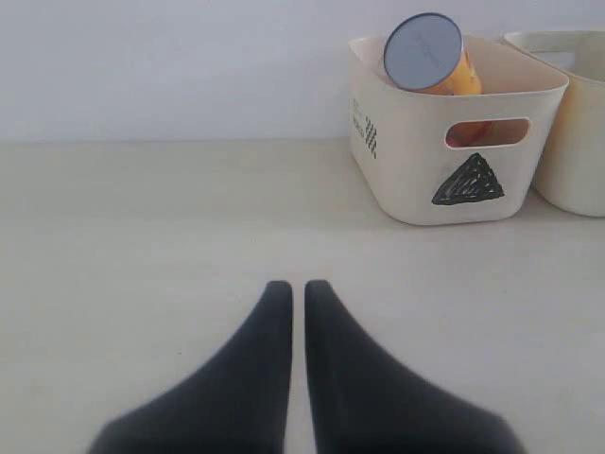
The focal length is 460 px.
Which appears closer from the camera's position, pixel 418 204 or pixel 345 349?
pixel 345 349

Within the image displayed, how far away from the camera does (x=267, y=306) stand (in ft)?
0.332

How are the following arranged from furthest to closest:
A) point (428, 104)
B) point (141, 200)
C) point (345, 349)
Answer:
point (141, 200), point (428, 104), point (345, 349)

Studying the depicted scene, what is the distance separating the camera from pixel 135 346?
341mm

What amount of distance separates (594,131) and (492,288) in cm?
18.1

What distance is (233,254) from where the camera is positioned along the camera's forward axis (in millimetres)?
436

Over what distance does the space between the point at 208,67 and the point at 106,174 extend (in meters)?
0.185

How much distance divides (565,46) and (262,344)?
63.0 cm

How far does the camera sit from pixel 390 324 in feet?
1.178

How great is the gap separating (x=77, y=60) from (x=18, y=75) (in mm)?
80

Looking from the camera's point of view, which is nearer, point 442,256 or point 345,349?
point 345,349

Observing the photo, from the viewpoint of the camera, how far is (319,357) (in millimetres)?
82

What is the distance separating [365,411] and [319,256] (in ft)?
1.230

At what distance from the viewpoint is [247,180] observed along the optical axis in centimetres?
56.4

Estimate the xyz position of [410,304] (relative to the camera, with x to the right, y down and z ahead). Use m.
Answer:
(0.090, 0.080, 0.379)

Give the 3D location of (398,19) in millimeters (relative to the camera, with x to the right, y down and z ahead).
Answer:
(120, -228, 572)

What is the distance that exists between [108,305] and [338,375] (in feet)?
1.149

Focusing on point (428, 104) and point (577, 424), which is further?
point (428, 104)

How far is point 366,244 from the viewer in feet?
1.479

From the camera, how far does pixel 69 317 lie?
0.367 m

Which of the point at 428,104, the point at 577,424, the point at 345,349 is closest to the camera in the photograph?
the point at 345,349

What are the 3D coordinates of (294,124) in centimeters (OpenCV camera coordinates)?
(-0.8, -11.3, 64.6)

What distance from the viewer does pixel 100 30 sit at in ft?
1.859
